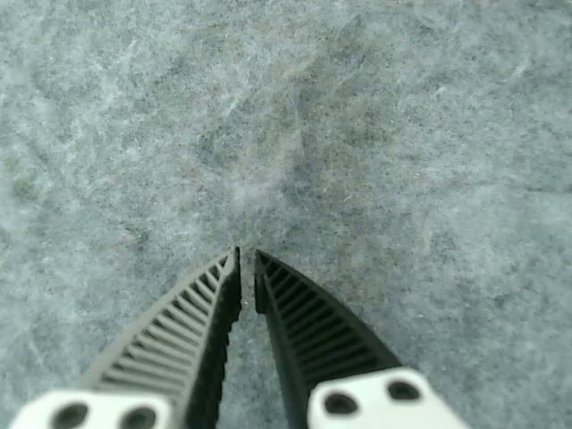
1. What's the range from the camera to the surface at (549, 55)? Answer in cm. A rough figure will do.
16 centimetres.
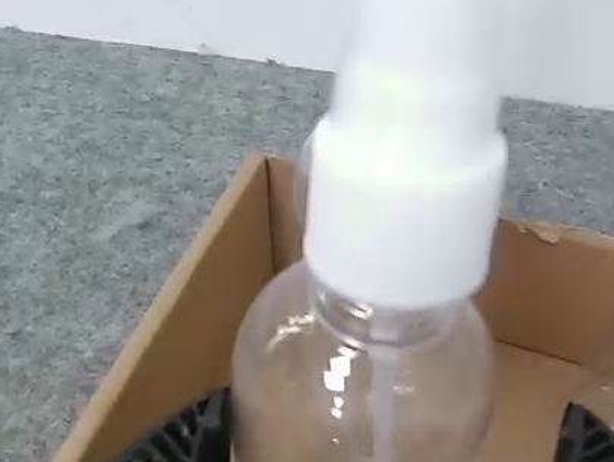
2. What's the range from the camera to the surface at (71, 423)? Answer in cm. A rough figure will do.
20 centimetres.
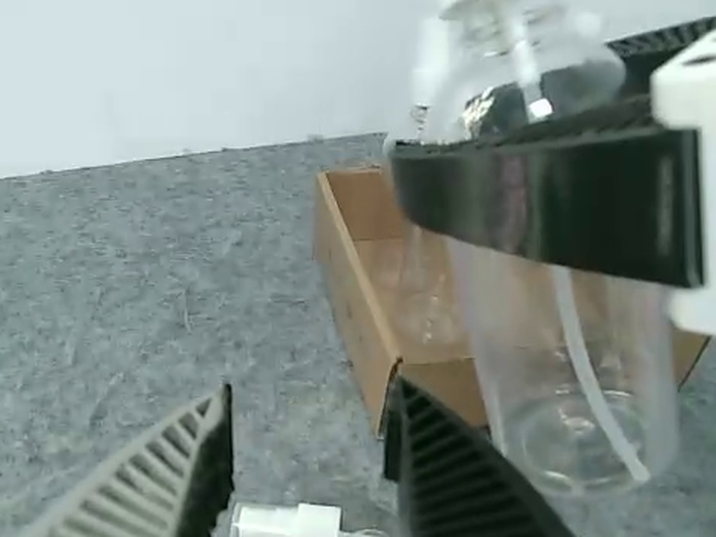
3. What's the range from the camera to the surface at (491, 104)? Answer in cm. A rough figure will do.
13 centimetres.
